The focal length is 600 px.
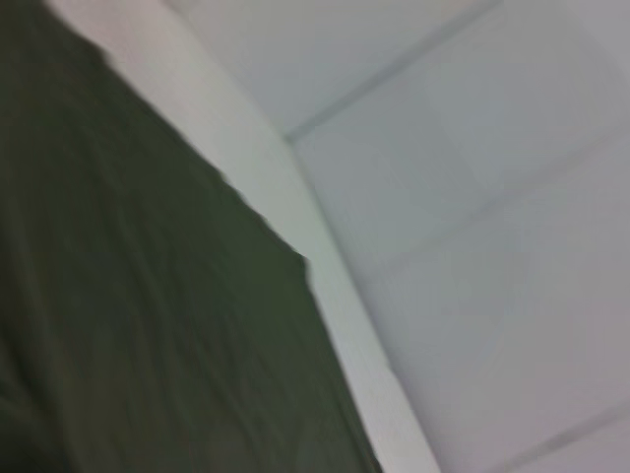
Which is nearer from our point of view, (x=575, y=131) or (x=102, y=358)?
(x=102, y=358)

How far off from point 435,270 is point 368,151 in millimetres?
277

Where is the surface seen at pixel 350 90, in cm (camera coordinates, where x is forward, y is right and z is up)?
(119.9, 8.5, 29.8)

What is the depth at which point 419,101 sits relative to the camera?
1136 mm

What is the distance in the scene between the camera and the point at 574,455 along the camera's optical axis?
0.846 m

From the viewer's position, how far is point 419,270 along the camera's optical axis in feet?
3.379

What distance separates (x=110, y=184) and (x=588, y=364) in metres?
0.738

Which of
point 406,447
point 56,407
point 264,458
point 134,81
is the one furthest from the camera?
point 406,447

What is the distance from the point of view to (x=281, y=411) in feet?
1.585

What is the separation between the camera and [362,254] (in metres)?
1.085

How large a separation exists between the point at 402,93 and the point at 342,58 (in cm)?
13.3

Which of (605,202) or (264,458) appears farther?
(605,202)

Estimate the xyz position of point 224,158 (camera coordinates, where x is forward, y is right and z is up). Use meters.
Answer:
(0.762, -0.106, 0.103)

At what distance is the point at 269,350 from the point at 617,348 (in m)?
0.588

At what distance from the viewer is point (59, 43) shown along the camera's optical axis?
0.499 meters

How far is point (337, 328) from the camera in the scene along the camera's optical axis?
80.8 centimetres

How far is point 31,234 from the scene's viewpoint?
319 mm

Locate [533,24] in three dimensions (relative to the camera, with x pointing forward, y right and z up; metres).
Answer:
(1.089, 0.404, 0.387)

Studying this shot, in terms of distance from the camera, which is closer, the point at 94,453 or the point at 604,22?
the point at 94,453

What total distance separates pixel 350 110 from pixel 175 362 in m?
0.898

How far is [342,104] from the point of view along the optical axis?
3.964 ft

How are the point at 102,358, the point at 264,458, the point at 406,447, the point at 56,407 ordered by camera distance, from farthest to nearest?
the point at 406,447, the point at 264,458, the point at 102,358, the point at 56,407

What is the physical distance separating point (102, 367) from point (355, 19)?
92.1cm
